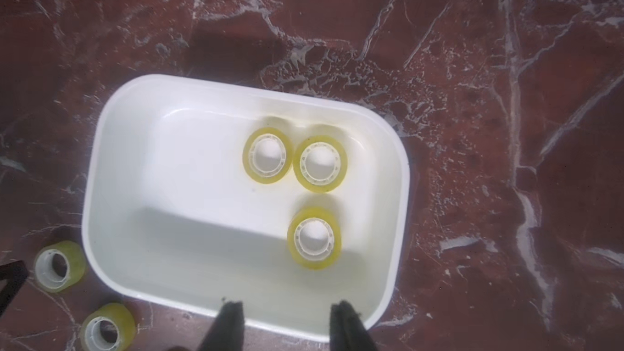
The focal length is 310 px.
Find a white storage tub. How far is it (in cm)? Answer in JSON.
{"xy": [183, 227], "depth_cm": 30.2}
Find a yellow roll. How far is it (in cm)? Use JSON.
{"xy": [101, 349], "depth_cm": 29.8}
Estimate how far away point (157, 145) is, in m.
0.306
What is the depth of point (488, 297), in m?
0.276
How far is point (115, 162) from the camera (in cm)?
26.6
